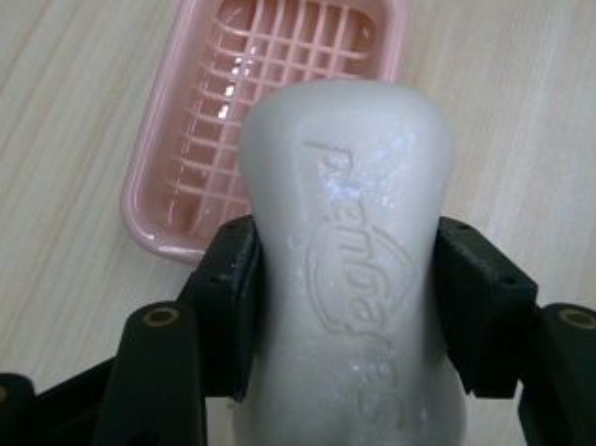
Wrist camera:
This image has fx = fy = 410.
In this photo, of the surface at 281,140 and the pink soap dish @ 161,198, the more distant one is the pink soap dish @ 161,198.
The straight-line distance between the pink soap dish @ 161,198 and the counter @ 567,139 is 0.169 m.
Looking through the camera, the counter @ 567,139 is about 0.169 m away.
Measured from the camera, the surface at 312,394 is 0.069 m away.
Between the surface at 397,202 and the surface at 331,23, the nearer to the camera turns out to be the surface at 397,202.
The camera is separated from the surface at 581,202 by 0.165 m.
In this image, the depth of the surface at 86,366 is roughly 0.164 m.
